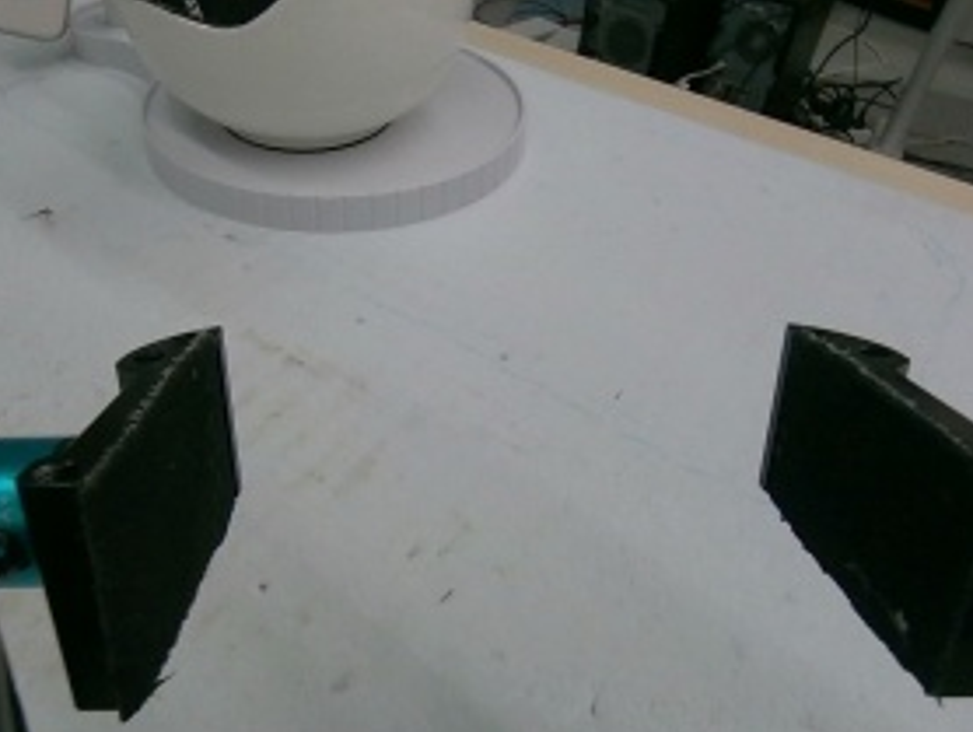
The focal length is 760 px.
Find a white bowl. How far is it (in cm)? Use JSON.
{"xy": [302, 75], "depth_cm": 25.4}
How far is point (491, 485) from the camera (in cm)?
20.9
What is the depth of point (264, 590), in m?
0.185
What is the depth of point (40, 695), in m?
0.165
